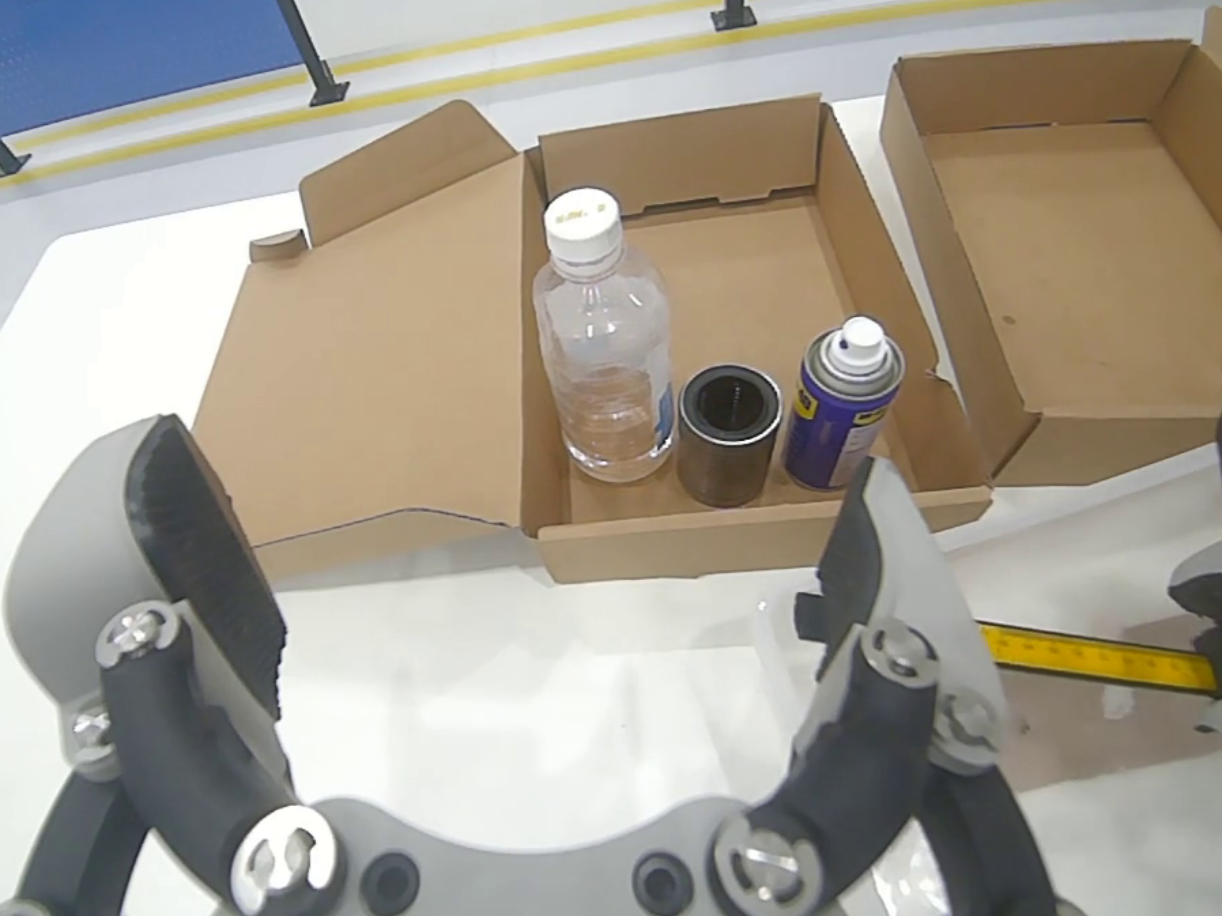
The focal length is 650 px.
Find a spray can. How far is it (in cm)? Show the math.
Pixel: (845, 407)
Opposite edges: (795, 388), (885, 418)
Span in the image = √((885 − 795)² + (418 − 388)²) = 95 px
Physical span ≈ 4.2 cm
Distance = focal length × physical span / span in the image = 650 × 4.2 / 95 = 28.7 cm
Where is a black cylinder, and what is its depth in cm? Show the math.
Pixel: (728, 433)
Opposite edges: (678, 434), (776, 439)
Span in the image = √((776 − 678)² + (439 − 434)²) = 98 px
Physical span ≈ 4.7 cm
Distance = focal length × physical span / span in the image = 650 × 4.7 / 98 = 31.2 cm
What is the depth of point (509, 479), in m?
0.33
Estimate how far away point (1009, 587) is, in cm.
32.0
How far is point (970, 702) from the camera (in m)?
0.08
